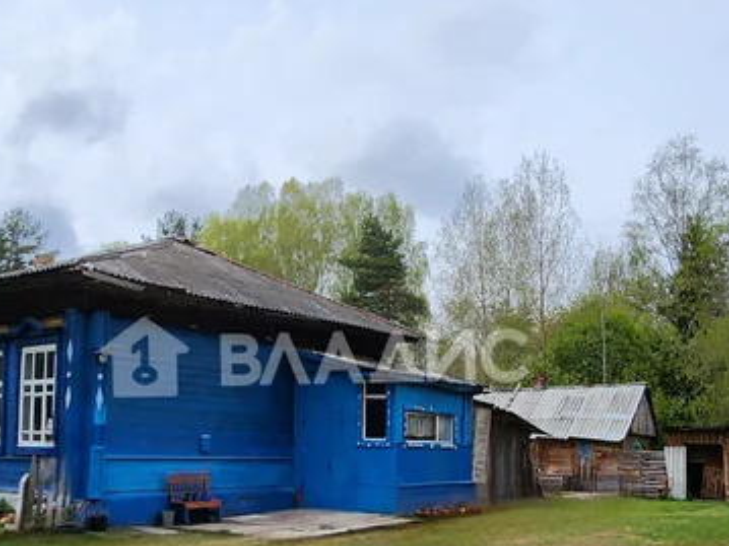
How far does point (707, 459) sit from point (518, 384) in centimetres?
769

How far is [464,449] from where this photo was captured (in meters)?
18.0

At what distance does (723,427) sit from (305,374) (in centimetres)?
1693

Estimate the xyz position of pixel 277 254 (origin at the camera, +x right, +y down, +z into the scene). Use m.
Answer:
(-4.08, -0.64, 37.47)

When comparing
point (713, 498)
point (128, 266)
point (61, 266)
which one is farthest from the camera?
point (713, 498)

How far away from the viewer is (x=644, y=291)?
113 feet

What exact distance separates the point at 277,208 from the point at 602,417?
58.4ft

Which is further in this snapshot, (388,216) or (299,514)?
(388,216)

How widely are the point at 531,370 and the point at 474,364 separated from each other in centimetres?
232

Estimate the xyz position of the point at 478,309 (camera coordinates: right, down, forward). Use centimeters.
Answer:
(463, 170, 3402)

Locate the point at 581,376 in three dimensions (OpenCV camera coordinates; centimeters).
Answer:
(897, 449, 3408)

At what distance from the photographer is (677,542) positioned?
1279 cm

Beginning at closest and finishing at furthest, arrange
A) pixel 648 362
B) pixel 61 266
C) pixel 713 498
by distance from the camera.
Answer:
1. pixel 61 266
2. pixel 713 498
3. pixel 648 362

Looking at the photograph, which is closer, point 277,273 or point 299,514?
point 299,514

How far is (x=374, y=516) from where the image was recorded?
49.2ft

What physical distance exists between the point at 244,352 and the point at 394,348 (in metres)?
6.25

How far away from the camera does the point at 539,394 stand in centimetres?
3042

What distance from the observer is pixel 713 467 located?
28144 mm

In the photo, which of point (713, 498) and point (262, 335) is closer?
point (262, 335)

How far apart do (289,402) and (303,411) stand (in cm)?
36

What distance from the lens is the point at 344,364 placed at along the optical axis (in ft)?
52.9

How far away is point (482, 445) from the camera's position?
19.2 meters

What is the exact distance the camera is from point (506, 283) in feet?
110
